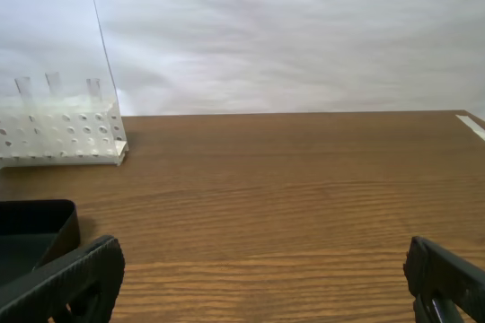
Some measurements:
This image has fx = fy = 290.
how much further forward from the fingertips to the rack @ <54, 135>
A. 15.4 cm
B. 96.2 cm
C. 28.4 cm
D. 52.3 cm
C.
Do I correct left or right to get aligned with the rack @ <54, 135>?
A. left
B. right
A.
